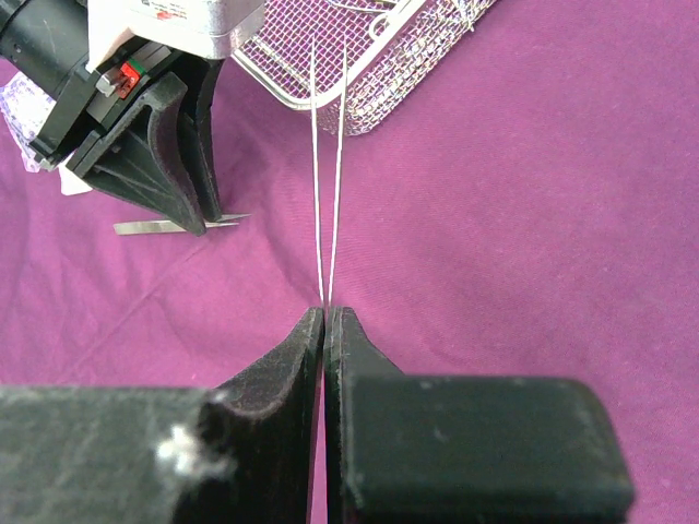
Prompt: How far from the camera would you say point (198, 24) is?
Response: 0.157 metres

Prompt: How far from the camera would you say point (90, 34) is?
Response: 0.180 metres

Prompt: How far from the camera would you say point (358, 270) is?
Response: 0.272 metres

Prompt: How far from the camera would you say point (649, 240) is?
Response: 0.221 metres

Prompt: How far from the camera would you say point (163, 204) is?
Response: 0.270 metres

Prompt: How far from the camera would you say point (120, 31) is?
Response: 0.173 metres

